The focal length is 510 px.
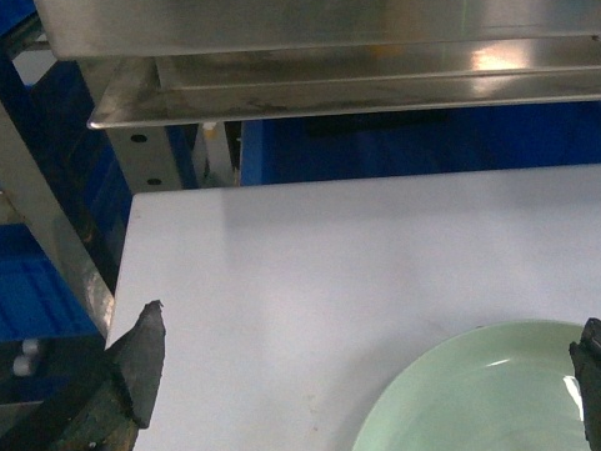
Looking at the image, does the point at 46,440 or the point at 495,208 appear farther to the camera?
the point at 495,208

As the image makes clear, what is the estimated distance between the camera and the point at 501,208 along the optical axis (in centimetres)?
30.3

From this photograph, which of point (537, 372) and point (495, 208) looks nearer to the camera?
point (537, 372)

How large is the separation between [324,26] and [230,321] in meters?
0.146

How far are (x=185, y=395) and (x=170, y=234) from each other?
0.099m

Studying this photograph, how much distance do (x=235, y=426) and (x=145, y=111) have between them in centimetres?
15.1

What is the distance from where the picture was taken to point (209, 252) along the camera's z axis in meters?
0.287

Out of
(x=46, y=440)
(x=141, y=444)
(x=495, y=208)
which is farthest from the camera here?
(x=495, y=208)

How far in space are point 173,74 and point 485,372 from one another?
0.671 feet

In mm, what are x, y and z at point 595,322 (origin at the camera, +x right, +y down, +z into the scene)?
(59, 20, 99)

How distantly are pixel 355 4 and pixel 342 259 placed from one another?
0.134 metres

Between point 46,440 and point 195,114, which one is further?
point 195,114

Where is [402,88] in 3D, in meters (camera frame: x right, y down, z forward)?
(0.050, -0.068, 0.248)

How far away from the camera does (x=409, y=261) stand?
279 millimetres

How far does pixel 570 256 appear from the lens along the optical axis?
0.913ft

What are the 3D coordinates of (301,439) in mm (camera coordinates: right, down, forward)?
(1, 93, 218)

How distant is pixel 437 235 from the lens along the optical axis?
29.1 cm

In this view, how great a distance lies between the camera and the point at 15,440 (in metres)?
0.071

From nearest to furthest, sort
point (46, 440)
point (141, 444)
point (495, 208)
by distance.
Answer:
point (46, 440)
point (141, 444)
point (495, 208)

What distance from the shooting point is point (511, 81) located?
0.251 metres

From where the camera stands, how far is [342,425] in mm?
221

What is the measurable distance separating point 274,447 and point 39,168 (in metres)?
0.294

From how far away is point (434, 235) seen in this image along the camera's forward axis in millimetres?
291
